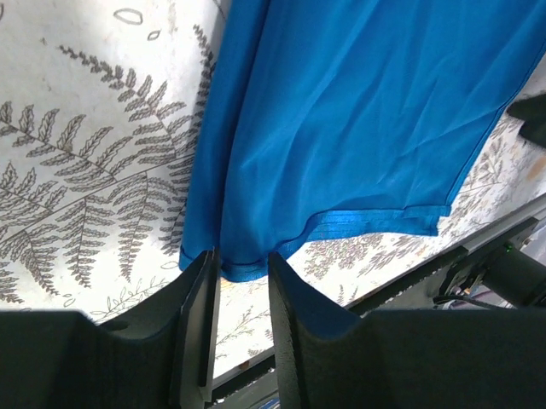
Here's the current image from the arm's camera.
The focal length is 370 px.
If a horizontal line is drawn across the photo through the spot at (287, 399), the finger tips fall above it.
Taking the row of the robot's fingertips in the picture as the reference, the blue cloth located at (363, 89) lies above it.
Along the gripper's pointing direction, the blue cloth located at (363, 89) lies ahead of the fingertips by 8.2 centimetres.
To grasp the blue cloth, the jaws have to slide right.
